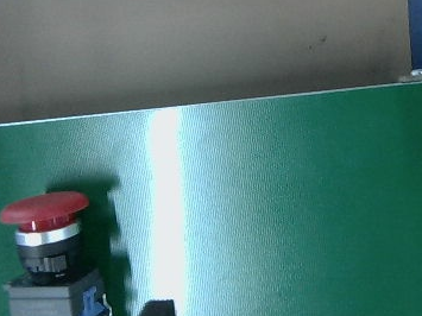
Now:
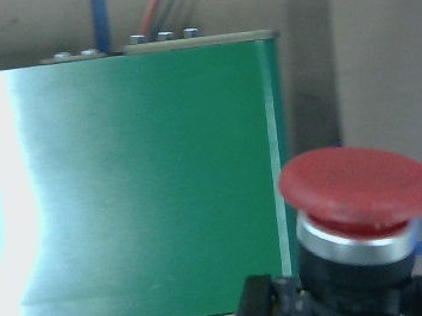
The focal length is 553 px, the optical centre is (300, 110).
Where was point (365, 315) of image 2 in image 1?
moved
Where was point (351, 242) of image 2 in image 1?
out of view
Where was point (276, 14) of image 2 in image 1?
out of view
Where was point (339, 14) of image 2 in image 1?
out of view
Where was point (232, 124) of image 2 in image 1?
out of view
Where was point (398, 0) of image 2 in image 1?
out of view
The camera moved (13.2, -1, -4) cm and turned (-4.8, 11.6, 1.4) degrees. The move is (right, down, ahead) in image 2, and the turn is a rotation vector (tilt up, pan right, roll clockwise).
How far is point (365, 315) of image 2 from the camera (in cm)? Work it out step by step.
Same point in image 1: it moved, so can't triangulate
Depth by eye ~ 13.4 cm
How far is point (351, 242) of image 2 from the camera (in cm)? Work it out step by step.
Same point in image 1: out of view, so can't triangulate
Depth by eye ~ 13.2 cm
